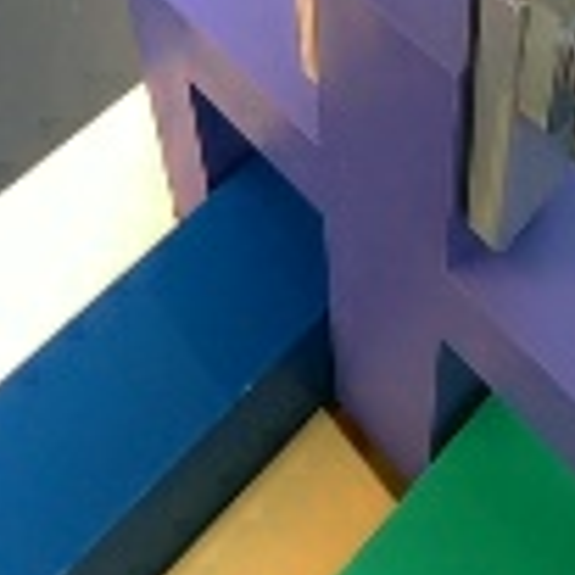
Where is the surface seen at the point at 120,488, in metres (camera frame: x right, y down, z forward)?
(-0.032, 0.030, 0.175)

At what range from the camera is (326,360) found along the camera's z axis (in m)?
0.202

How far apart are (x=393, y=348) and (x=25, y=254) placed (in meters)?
0.111

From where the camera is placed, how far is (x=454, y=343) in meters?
0.153

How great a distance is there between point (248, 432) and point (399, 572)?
45mm

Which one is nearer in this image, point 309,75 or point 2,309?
point 309,75

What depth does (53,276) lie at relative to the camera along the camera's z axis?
234mm

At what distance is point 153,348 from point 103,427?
0.016 m

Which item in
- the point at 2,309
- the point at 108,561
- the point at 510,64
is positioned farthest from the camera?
the point at 2,309

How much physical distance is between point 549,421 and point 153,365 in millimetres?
85

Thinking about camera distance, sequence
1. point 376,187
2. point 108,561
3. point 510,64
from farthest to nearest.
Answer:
point 108,561
point 376,187
point 510,64

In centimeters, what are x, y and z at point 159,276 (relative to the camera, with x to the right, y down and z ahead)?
(-2.8, -0.2, 19.6)

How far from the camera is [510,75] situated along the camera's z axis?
11.2 cm

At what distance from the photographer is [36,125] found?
0.331 meters

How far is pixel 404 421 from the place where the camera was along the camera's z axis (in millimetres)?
188

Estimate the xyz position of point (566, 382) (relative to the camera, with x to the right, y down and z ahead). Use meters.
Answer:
(0.044, 0.011, 0.133)

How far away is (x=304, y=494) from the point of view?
20.0 cm

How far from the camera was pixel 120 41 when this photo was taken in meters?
0.347

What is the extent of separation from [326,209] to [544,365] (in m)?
0.051

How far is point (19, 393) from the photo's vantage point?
0.611ft

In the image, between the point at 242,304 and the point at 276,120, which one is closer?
the point at 276,120

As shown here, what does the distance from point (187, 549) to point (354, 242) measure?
0.069 meters

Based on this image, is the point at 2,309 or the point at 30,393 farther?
the point at 2,309
